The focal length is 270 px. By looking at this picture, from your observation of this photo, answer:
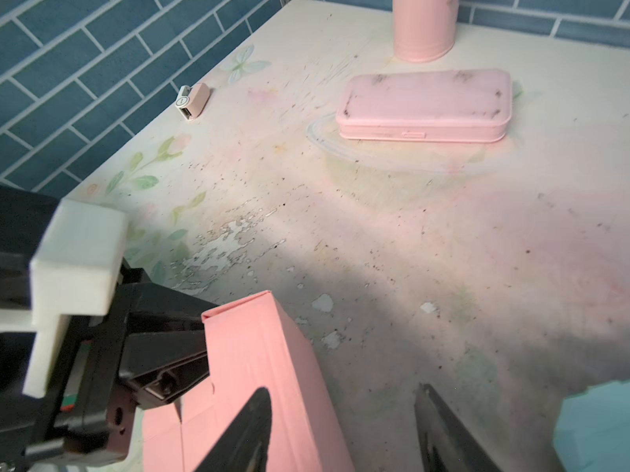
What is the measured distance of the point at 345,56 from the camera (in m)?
0.465

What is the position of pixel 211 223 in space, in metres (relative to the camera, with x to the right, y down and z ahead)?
(-0.134, -0.015, 0.368)

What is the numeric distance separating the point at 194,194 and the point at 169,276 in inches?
4.64

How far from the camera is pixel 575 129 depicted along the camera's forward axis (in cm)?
27.6

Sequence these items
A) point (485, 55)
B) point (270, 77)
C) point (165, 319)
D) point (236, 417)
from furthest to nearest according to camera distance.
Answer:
point (270, 77) → point (485, 55) → point (165, 319) → point (236, 417)

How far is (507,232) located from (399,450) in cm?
20.9

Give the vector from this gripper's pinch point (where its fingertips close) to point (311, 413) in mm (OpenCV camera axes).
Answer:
(-9, 28, 38)

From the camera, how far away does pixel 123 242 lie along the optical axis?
0.112m

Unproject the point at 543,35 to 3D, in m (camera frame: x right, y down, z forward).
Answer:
(0.345, -0.284, 0.382)

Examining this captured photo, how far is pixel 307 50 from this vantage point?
0.507m

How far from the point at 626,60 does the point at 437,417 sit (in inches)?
19.09

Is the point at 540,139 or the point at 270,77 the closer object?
the point at 540,139

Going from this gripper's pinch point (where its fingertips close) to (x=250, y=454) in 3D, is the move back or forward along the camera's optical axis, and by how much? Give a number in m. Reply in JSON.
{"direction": "back", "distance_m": 0.020}

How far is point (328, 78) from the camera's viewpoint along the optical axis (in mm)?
447

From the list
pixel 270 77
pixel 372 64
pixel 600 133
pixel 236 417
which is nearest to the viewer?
pixel 236 417

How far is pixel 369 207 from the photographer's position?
307mm

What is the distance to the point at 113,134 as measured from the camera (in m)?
0.564

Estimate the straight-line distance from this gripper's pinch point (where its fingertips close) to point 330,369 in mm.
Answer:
157

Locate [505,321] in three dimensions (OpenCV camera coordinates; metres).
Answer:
(0.164, 0.069, 0.212)

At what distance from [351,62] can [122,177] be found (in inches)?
16.52

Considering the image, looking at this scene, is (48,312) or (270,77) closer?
(48,312)

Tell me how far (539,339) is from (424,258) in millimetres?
110

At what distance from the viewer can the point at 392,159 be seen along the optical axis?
1.083 ft

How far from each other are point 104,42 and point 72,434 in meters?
0.594

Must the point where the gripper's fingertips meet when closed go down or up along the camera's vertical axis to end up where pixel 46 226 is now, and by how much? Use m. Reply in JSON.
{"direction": "up", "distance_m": 0.057}

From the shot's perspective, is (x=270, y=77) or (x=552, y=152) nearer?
(x=552, y=152)

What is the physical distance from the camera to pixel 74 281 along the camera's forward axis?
98 millimetres
